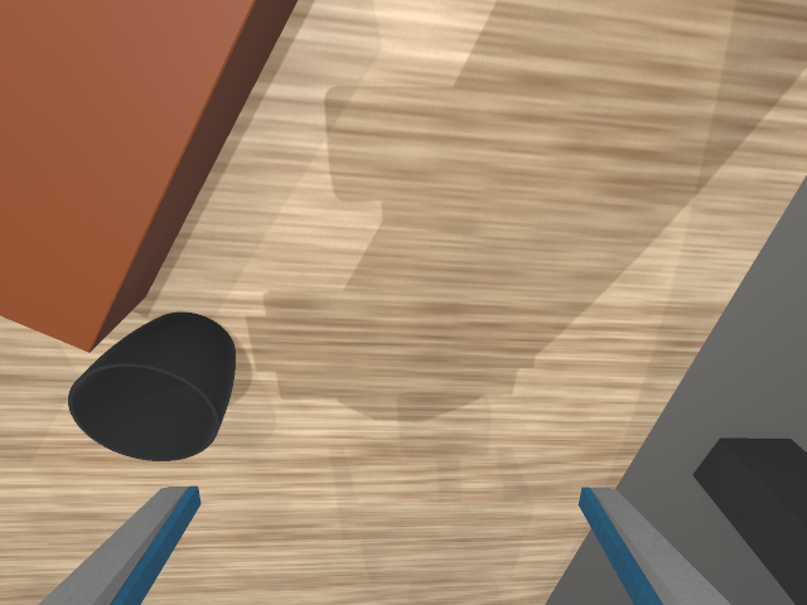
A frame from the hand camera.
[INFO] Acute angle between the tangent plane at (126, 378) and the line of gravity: 10°
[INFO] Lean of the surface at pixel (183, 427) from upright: 5°
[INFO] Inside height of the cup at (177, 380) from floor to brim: 48 mm
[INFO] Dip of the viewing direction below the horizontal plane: 59°
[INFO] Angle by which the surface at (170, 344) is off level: 86°
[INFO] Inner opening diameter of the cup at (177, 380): 58 mm
